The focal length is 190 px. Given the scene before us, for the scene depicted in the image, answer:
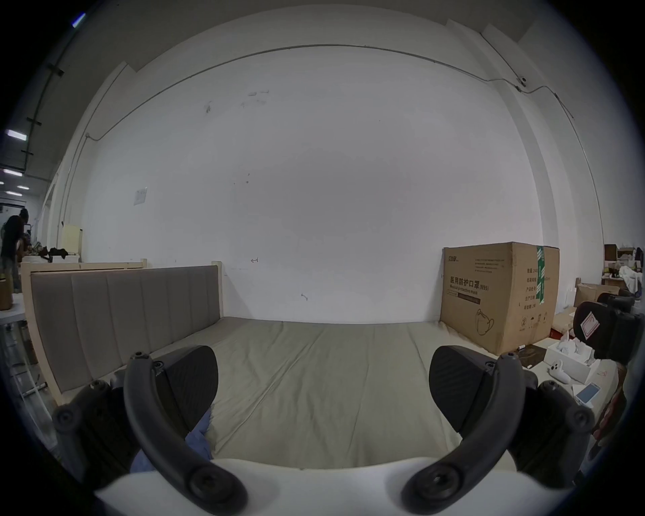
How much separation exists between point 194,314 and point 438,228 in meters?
1.594

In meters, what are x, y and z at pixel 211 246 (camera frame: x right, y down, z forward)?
(-0.792, -0.092, 1.213)

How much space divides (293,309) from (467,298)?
1.045 meters

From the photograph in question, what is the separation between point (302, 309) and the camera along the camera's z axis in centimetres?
117.6

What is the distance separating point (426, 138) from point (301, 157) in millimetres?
959

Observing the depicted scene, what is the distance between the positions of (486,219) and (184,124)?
282.9 centimetres

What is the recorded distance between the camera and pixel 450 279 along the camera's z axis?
1.036 m

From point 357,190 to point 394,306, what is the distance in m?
0.783

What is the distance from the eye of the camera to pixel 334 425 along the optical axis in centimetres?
34.4

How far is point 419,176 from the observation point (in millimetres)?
1138

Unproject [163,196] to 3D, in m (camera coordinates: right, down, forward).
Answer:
(-1.400, -0.555, 1.240)

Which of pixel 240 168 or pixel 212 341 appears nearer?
pixel 212 341

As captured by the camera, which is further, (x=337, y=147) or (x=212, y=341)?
(x=337, y=147)

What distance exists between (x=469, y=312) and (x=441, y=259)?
43.8 cm

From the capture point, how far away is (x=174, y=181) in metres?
1.237

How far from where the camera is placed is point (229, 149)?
1214mm

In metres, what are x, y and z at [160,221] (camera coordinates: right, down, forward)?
(-1.404, -0.320, 1.238)

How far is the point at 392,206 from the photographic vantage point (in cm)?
115.3

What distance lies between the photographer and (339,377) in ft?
1.869

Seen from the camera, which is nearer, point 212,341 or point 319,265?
point 212,341

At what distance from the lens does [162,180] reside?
1.245 metres
